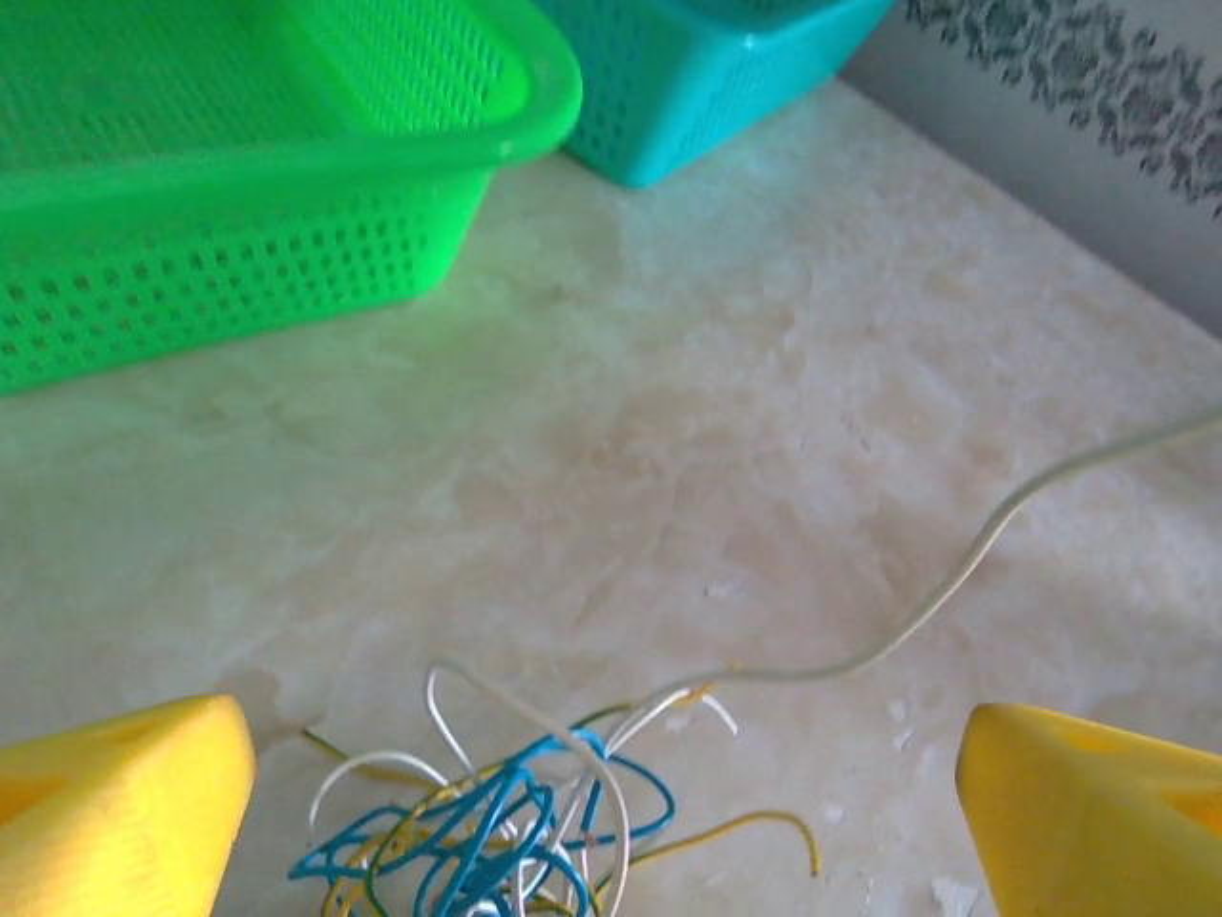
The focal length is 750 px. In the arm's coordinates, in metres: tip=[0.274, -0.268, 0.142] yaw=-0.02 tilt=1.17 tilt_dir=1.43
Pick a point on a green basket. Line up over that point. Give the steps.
Green basket: at (226, 167)
Spot straight below the gripper: (474, 891)
Gap right in the picture ≈ -0.089 m
Gap up in the picture ≈ 0.136 m
Picture right, in the arm's axes = (cos(yaw), sin(yaw)) = (cos(-0.02), sin(-0.02)) = (1.000, -0.020)
Picture up, in the arm's axes = (-sin(yaw), cos(yaw)) = (0.020, 1.000)
Move = gap right × picture right + gap up × picture up = -0.089 × (1.000, -0.020) + 0.136 × (0.020, 1.000) = (-0.086, 0.138) m
New position = tip + move = (0.274, -0.268) + (-0.086, 0.138) = (0.188, -0.130) m
Distance to move = √((-0.086)² + 0.138²) = 0.163 m
Lined up before the move (within 0.02 m)? 0.163 ≥ 0.02, so no
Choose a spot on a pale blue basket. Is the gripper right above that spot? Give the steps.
Pale blue basket: at (680, 75)
Spot straight below the gripper: (474, 891)
Gap right in the picture ≈ 0.043 m
Gap up in the picture ≈ 0.304 m
Picture right, in the arm's axes = (cos(yaw), sin(yaw)) = (cos(-0.02), sin(-0.02)) = (1.000, -0.020)
Picture up, in the arm's axes = (-sin(yaw), cos(yaw)) = (0.020, 1.000)
Move = gap right × picture right + gap up × picture up = 0.043 × (1.000, -0.020) + 0.304 × (0.020, 1.000) = (0.049, 0.303) m
New position = tip + move = (0.274, -0.268) + (0.049, 0.303) = (0.323, 0.035) m
Distance to move = √(0.049² + 0.303²) = 0.307 m
Lined up (within 0.02 m)? 0.307 ≥ 0.02, so no
